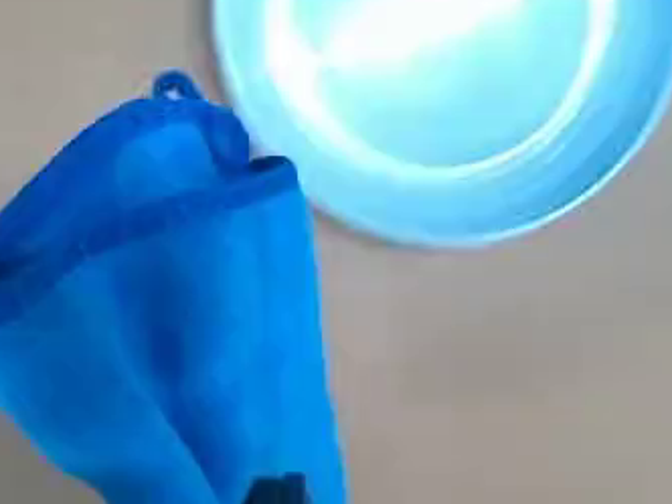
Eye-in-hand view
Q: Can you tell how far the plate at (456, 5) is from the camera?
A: 34.1 cm.
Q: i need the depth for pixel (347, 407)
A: 36.3 cm.
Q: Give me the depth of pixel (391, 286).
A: 35.9 cm.
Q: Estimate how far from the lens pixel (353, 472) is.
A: 36.7 cm.
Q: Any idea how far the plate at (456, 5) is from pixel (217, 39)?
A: 10.4 cm.
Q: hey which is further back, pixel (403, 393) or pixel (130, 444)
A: Pixel (403, 393).
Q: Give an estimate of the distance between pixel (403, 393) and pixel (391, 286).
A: 5.1 cm.
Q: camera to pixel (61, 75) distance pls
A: 32.1 cm.
